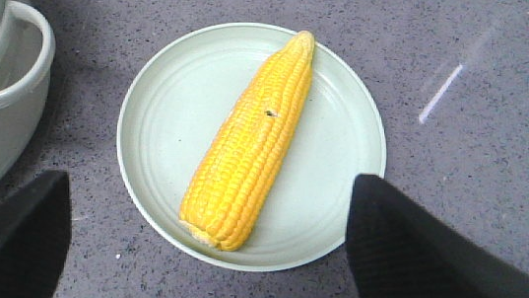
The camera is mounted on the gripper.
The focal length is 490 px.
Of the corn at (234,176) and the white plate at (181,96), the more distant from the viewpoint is the white plate.
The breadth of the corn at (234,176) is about two inches.
